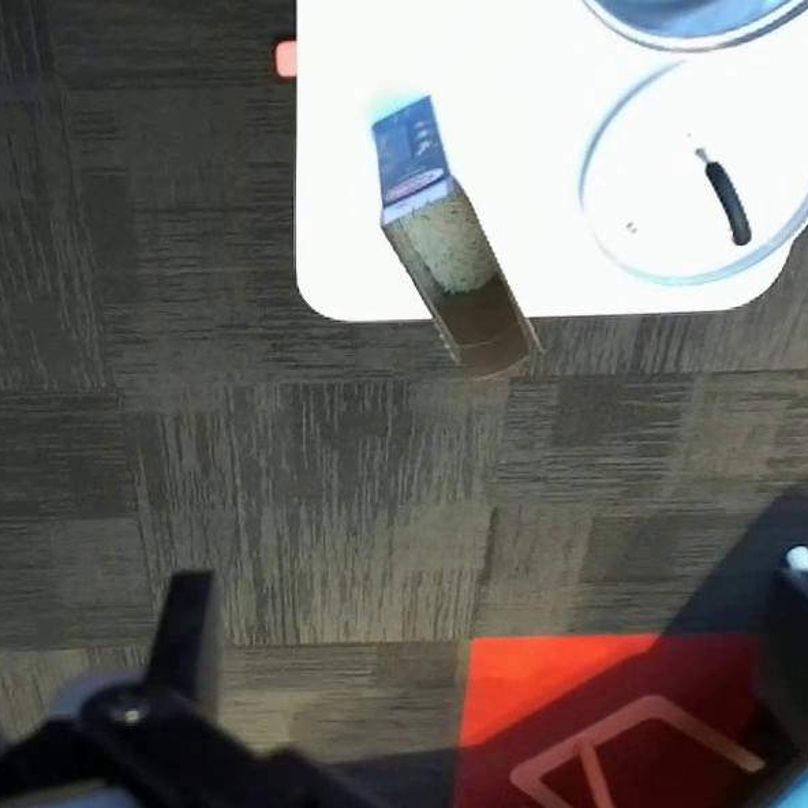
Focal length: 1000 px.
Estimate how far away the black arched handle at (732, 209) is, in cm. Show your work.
Actual span ≈ 5.4 cm
Edges: (712, 161), (746, 243)
Span in the image = sqrt((746 - 712)^2 + (243 - 161)^2) = 89 px
Distance from the camera = focal length * actual span / span in the image = 1000 * 5.4 / 89 = 60.7 cm
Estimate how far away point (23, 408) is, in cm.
155.7
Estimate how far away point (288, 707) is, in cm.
203.1
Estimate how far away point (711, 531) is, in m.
1.732
